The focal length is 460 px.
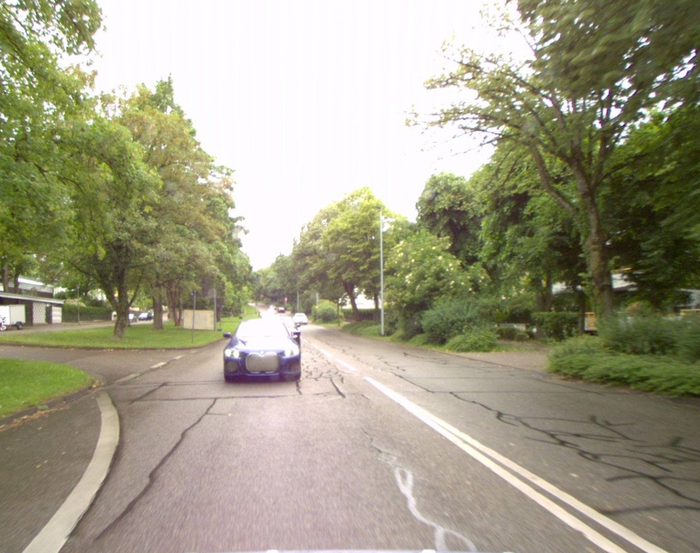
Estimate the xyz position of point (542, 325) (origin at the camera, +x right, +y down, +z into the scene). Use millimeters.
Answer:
(8616, 2385, 23157)

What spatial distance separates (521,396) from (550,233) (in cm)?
1227

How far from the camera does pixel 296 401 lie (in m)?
8.70

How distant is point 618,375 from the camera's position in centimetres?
1042

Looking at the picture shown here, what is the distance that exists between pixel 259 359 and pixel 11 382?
18.4ft

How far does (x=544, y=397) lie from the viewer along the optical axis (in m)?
9.58

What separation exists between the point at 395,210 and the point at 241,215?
1228 cm

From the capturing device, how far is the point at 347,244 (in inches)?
1525

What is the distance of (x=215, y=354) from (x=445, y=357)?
925 centimetres

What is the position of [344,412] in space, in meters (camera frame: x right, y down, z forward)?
(-0.15, 2.28, 7.66)

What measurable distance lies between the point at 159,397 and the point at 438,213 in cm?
2613

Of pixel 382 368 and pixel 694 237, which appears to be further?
pixel 382 368

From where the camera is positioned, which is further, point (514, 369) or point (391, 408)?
point (514, 369)

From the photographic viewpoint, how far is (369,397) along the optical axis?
29.5 ft

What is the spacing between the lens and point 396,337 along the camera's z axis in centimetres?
2677

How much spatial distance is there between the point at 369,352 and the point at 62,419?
1354cm

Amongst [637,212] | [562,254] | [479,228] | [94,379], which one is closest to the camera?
[94,379]

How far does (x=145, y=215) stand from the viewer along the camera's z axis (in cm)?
2221

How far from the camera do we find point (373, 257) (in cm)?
3384

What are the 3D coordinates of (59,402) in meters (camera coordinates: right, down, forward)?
(-5.60, 2.41, 7.94)

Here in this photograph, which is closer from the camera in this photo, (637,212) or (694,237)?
(694,237)

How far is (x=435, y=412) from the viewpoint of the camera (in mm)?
7703

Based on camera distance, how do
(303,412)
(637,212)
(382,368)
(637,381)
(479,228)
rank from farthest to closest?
(479,228), (637,212), (382,368), (637,381), (303,412)
